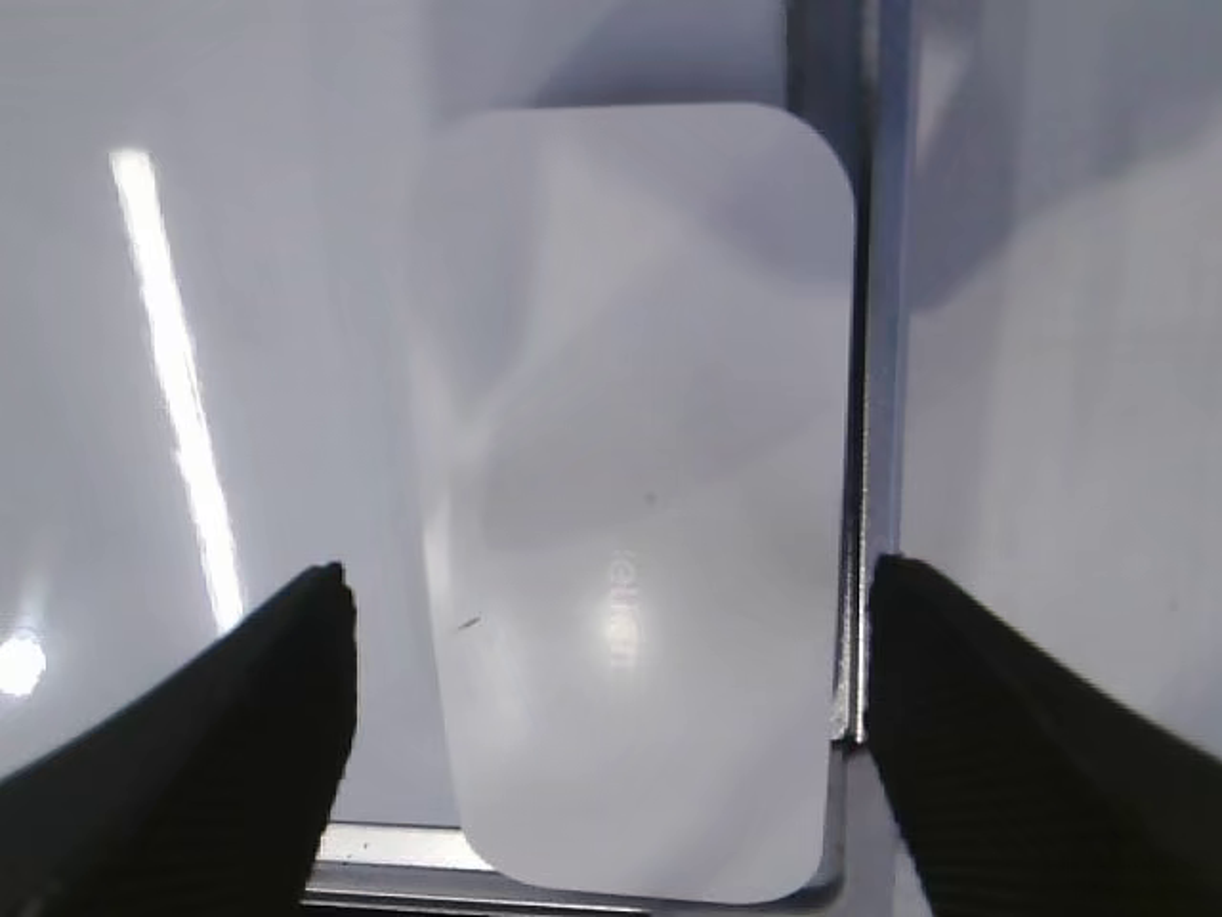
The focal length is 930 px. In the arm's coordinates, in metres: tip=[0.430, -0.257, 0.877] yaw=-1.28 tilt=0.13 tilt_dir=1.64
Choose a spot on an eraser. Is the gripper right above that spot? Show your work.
Eraser: pixel (631, 461)
Spot straight below the gripper: (621, 536)
Error right in the image: about 0.002 m
Error up in the image: about 0.012 m
Image right, in the arm's axes = (cos(yaw), sin(yaw)) = (cos(-1.28), sin(-1.28)) = (0.287, -0.958)
Image up, in the arm's axes = (-sin(yaw), cos(yaw)) = (0.958, 0.287)
Move = error right * image right + error up * image up = 0.002 * (0.287, -0.958) + 0.012 * (0.958, 0.287) = (0.012, 0.002) m
Target = tip + move = (0.430, -0.257) + (0.012, 0.002) = (0.442, -0.255) m
Distance to move = sqrt(0.012^2 + 0.002^2) = 0.012 m
Lined up (within 0.02 m)? 0.012 < 0.02, so yes
